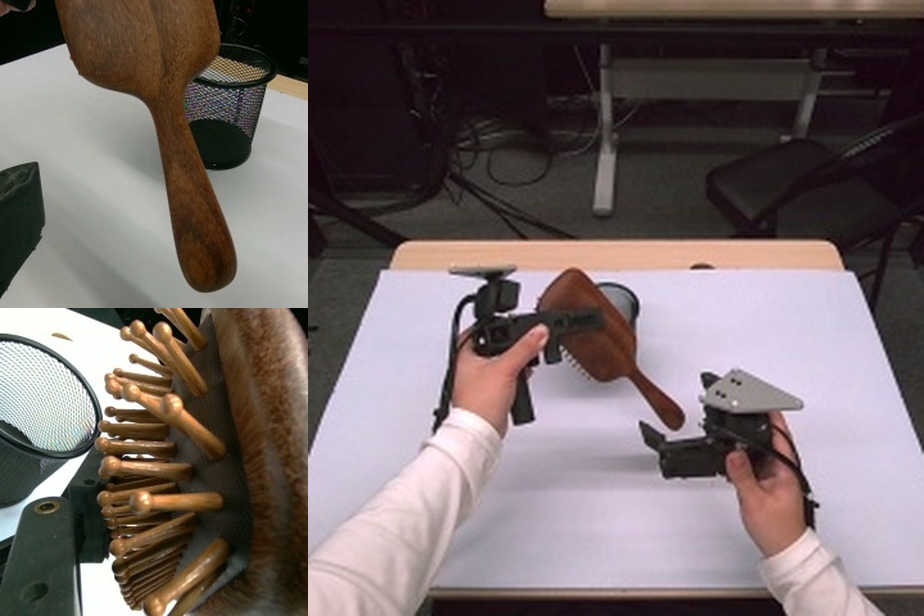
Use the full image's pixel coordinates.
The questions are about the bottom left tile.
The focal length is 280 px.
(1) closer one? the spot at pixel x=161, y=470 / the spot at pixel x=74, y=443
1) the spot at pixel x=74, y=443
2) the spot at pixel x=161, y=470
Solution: 2
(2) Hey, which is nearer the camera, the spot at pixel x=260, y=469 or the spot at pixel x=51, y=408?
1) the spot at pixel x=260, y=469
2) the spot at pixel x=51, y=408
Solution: 1
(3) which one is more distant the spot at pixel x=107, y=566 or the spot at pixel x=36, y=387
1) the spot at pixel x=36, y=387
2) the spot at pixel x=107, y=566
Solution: 2
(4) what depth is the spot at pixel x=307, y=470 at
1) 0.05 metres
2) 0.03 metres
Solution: 1
